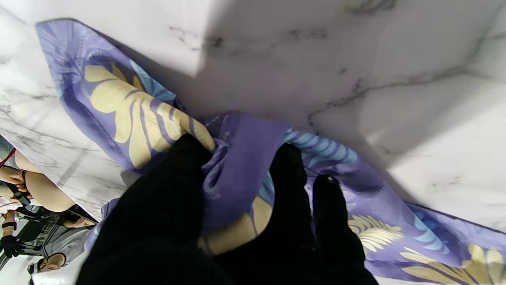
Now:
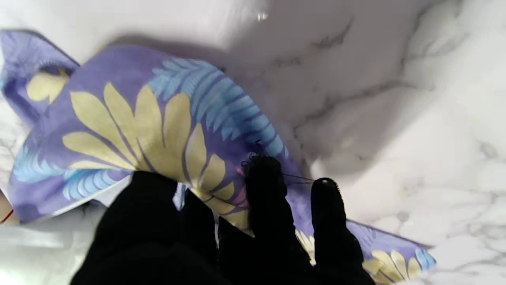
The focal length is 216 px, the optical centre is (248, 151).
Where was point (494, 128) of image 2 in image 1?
out of view
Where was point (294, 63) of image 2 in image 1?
[318, 38]
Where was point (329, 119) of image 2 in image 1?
[357, 109]
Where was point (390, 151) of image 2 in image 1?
[429, 148]
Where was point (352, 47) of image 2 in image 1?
[407, 18]
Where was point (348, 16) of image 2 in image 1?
out of view
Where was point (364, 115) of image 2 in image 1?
[404, 107]
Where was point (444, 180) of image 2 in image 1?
[487, 181]
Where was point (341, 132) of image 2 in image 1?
[370, 124]
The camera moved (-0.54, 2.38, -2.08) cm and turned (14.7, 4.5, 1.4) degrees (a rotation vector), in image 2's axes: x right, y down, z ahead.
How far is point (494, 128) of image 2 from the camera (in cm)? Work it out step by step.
Same point in image 1: out of view, so can't triangulate
Depth: about 11.0 cm
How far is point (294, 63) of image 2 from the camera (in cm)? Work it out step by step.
Same point in image 1: (318, 38)
Lens distortion: small
Without the rotation = (318, 38) rotated by (-14.7, -4.5, -1.4) degrees = (292, 102)
Parallax in y = 102 - 63 = 39 px
Pixels from centre = 102 - 151 = -49 px
Depth = (focal length * move down - pixels from centre * move ahead) / parallax = (216 * 2.38 - (-49) * (-2.08)) / 39 = (514.08 - 101.92) / 39 = 412.16 / 39 = 10.6 cm
